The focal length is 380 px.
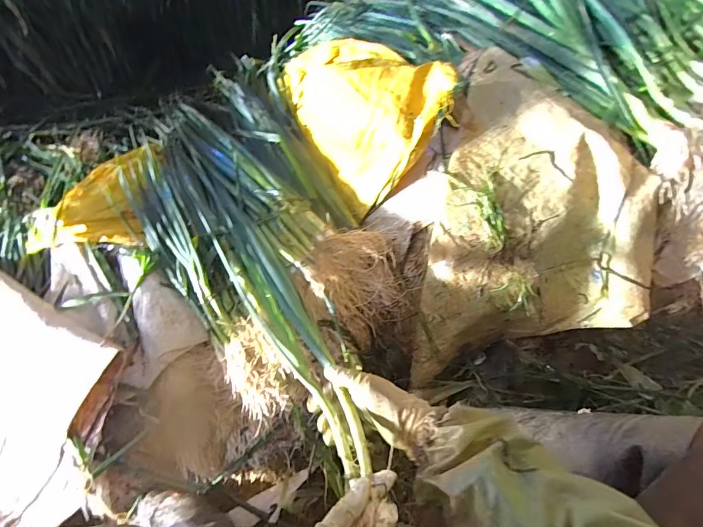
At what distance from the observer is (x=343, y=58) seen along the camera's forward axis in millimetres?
723

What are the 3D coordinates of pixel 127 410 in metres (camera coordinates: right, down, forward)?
(-0.356, 0.234, 0.600)

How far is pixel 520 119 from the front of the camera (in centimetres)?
56.8

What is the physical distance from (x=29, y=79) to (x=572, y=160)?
1163 mm

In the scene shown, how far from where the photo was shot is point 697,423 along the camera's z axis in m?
0.37

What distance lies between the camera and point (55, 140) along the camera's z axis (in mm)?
910

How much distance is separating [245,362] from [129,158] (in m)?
0.52

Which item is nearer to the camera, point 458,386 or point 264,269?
point 264,269

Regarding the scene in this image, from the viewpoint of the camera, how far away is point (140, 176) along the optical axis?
29.34 inches

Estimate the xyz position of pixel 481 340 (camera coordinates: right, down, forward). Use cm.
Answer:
(23.1, 13.7, 67.3)

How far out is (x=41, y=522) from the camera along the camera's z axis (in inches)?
21.57

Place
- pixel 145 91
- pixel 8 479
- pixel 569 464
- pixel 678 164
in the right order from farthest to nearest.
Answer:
pixel 145 91 → pixel 8 479 → pixel 678 164 → pixel 569 464

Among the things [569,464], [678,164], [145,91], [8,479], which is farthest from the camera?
[145,91]

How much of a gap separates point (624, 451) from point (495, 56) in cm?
57.5

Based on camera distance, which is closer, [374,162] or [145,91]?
[374,162]

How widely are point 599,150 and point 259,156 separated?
1.947 feet

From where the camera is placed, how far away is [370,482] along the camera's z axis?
1.118 feet

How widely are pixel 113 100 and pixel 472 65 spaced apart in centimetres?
91.6

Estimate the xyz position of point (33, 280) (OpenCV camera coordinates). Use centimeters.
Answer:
(-60.0, 3.2, 71.3)

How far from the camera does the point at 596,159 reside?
529 mm

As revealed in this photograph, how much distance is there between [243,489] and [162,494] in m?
0.12

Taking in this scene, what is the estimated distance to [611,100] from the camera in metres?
0.53

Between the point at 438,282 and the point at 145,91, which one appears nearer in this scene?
the point at 438,282
